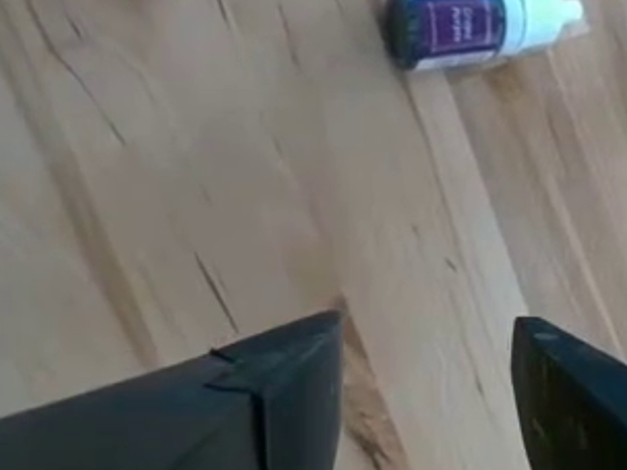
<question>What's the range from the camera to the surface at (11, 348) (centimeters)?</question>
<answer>The surface at (11, 348) sits about 14.8 cm away.</answer>
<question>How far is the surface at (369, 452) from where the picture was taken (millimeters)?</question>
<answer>Maybe 167 mm.</answer>
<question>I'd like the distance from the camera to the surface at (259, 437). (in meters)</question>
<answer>Around 0.068 m.</answer>
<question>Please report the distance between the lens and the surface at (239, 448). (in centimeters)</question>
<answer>6.2 cm from the camera.</answer>
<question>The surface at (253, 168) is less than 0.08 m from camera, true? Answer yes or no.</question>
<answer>No</answer>
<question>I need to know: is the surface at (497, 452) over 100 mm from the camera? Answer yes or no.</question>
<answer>Yes</answer>
